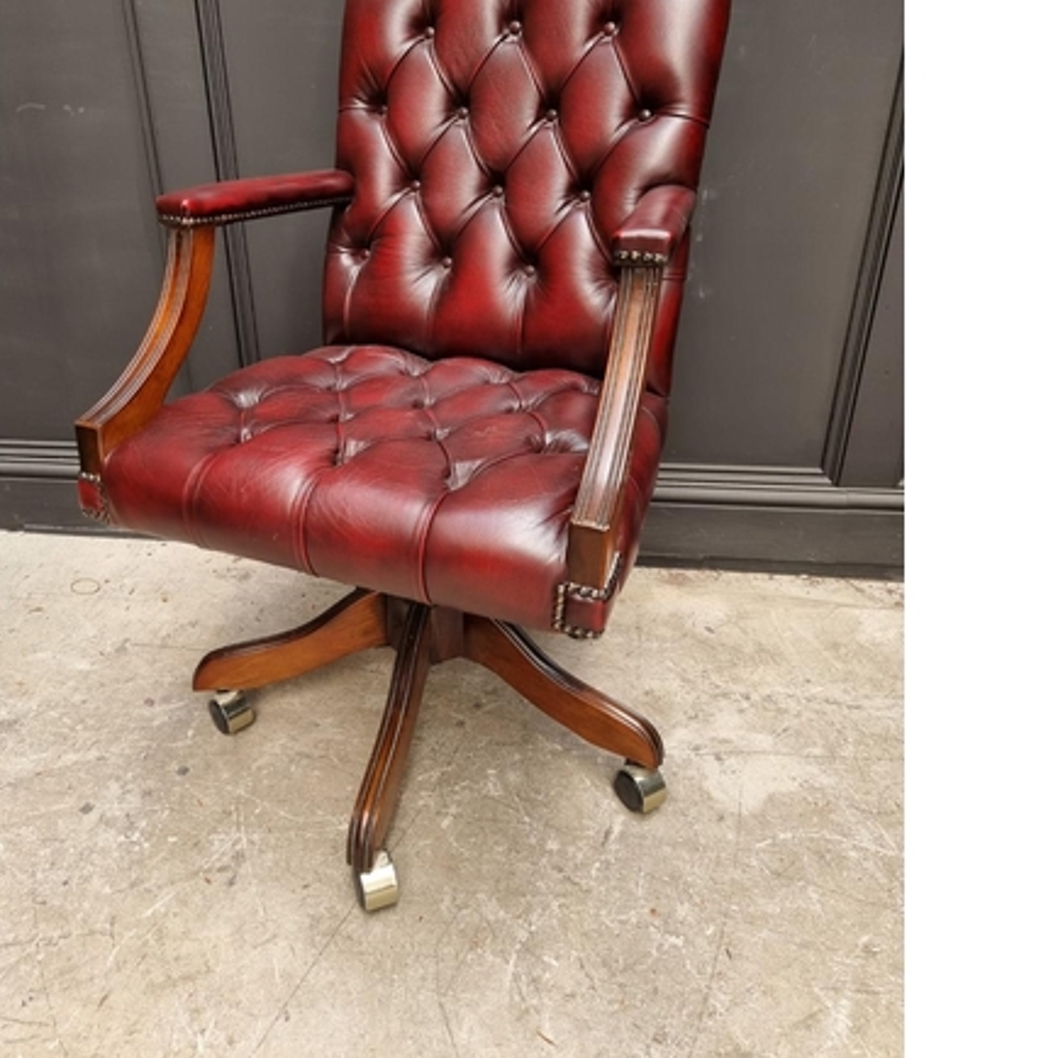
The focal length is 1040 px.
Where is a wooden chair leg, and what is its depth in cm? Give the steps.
Pixel: (388, 764)
Endpoints: (362, 903), (420, 605)
Apparent span = sqrt((420 - 362)**2 + (903 - 605)**2) = 304 px
True span ~ 32.2 cm
Distance = focal length * true span / apparent span = 1040 * 32.2 / 304 = 110.2 cm
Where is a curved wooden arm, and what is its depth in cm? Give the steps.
Pixel: (622, 381)
Endpoints: (583, 586), (661, 186)
Apparent span = sqrt((661 - 583)**2 + (586 - 186)**2) = 408 px
True span ~ 34.3 cm
Distance = focal length * true span / apparent span = 1040 * 34.3 / 408 = 87.4 cm
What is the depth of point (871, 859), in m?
1.09
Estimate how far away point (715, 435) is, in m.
1.57
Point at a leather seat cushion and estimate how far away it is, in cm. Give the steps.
Pixel: (386, 474)
Endpoints: (108, 459), (649, 488)
Apparent span = sqrt((649 - 108)**2 + (488 - 459)**2) = 542 px
True span ~ 51.2 cm
Distance = focal length * true span / apparent span = 1040 * 51.2 / 542 = 98.2 cm
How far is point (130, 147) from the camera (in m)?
1.53
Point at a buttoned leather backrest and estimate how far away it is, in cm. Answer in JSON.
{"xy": [515, 142], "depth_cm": 123.2}
